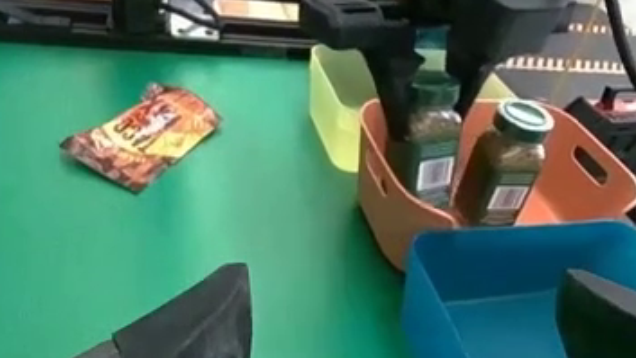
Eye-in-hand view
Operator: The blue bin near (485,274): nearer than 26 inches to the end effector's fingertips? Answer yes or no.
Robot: yes
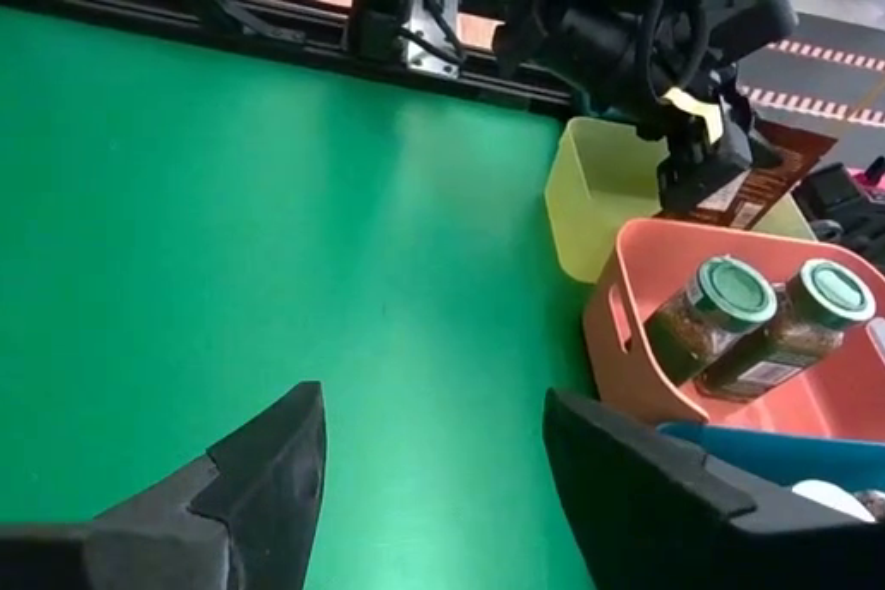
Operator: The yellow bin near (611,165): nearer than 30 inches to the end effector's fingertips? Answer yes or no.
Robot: yes
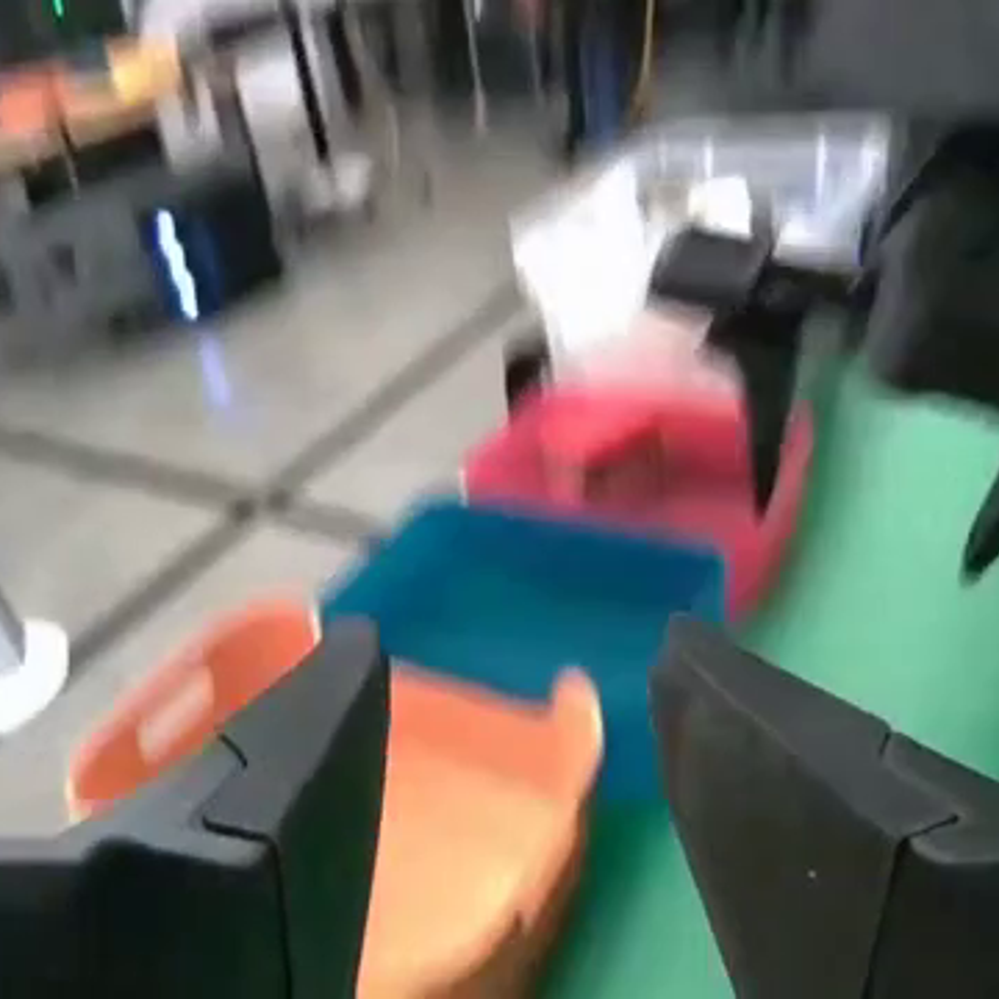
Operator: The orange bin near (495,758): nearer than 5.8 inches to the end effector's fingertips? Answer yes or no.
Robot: no
